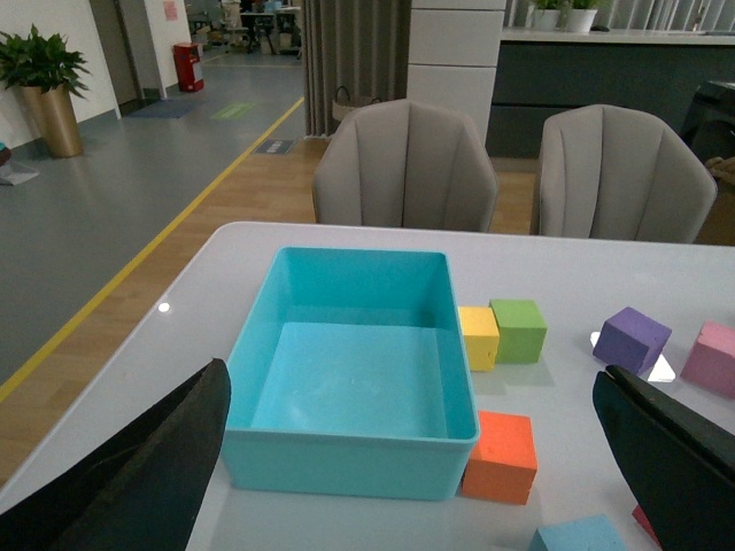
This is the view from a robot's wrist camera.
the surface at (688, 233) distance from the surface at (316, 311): 86.2 cm.
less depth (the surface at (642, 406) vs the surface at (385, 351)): The surface at (642, 406).
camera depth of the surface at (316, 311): 68.4 cm.
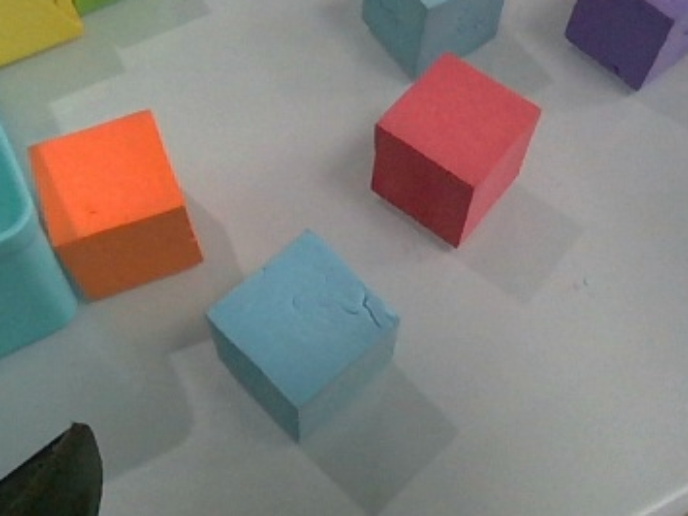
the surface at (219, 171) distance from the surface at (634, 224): 22.6 cm.
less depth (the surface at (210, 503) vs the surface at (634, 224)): The surface at (210, 503).
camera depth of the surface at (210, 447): 35.5 cm.
